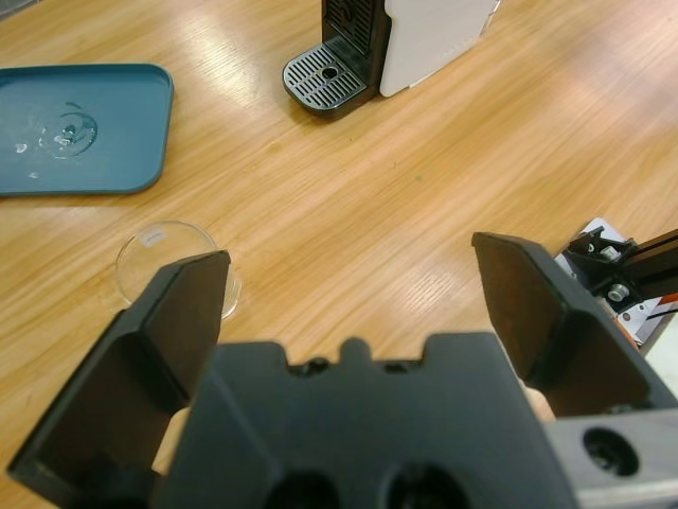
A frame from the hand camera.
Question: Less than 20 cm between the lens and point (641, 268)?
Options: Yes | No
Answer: No

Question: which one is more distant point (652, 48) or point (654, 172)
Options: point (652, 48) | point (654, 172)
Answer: point (652, 48)

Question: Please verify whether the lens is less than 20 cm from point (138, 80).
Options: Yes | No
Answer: No

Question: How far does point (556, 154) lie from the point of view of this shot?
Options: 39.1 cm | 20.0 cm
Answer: 39.1 cm

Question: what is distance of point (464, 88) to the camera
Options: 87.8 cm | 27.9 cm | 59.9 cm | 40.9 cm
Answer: 40.9 cm

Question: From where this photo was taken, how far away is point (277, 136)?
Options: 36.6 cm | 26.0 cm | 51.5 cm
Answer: 36.6 cm

